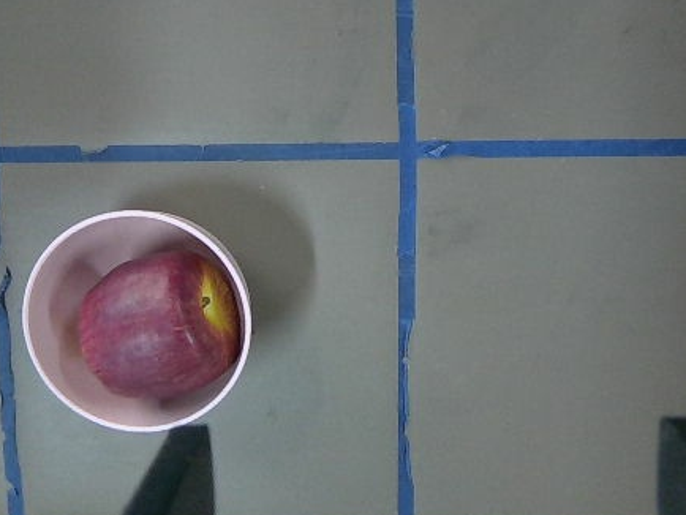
Which side of the frame, left or right, holds the bowl @ (111, 239)? -> Left.
Compared with panning right, does panning the camera left carry less or more chance of the apple blocking the middle of the view? -> More.
